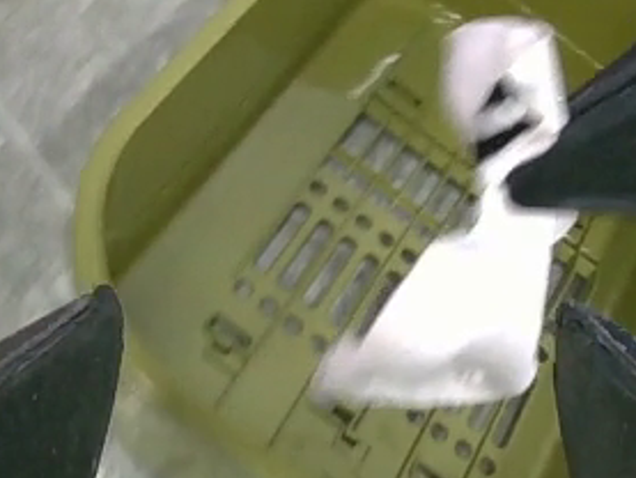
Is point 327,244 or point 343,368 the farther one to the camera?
point 327,244

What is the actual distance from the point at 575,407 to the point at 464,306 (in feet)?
0.370

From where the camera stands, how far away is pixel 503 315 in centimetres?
25.1

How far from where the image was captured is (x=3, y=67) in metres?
0.493

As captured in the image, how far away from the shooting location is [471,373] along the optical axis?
0.865ft

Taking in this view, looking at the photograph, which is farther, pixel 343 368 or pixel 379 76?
pixel 379 76

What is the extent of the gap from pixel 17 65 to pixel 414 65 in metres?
0.236

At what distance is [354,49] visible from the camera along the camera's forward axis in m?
0.551

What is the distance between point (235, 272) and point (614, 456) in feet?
1.201

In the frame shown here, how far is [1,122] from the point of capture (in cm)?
48.0

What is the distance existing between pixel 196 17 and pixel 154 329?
0.209m

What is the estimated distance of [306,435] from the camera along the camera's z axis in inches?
17.55

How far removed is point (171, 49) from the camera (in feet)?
1.753

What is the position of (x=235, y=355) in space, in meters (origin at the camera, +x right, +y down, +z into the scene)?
(-0.040, 0.057, 0.451)

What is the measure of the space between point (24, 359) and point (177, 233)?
1.159ft

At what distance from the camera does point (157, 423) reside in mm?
328

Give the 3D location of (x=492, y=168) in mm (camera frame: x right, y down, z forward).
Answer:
(45, -18, 230)

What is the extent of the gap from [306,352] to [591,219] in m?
0.212

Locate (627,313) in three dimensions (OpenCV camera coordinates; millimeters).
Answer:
(183, 44, 520)

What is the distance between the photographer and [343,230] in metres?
0.503
